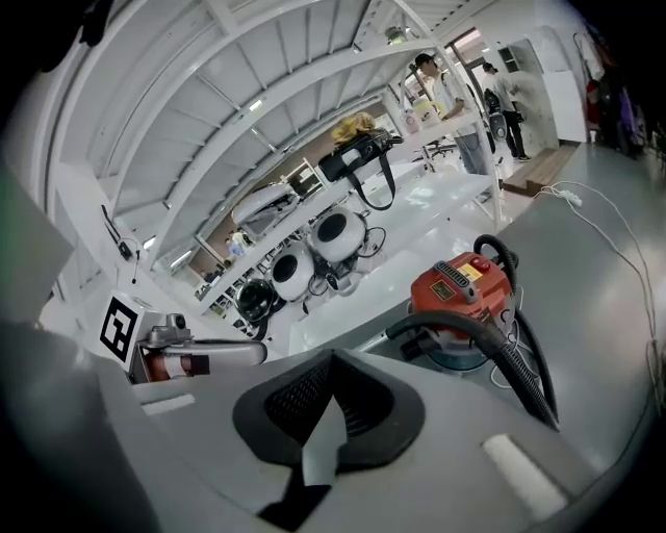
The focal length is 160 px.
Which is farther from the spot the photo was taken from, the vacuum located at (464, 293) or the surface at (231, 157)? Use a full sentence.
=> Of the vacuum located at (464, 293) and the surface at (231, 157), the camera is farther from the surface at (231, 157).
So how far away from us is the surface at (333, 181) in this picture (meters)? Use a full sentence.
=> Along the camera's viewing axis, the surface at (333, 181) is 0.687 metres out.
In the actual world, the surface at (475, 209) is how far from the vacuum located at (464, 293) (meters)? Use a full sentence.
=> The real-world distance between the surface at (475, 209) and the vacuum located at (464, 293) is approximately 1.545 metres.
Judging from the image, how far is the surface at (333, 181) from the surface at (419, 331) (meters)? Use a full sentence.
=> The distance from the surface at (333, 181) to the surface at (419, 331) is 0.700 metres.
Along the viewing direction, how far away is the surface at (262, 314) (meters)? Use a full sentence.
=> Relative to the camera, the surface at (262, 314) sits at a depth of 1.007 metres.
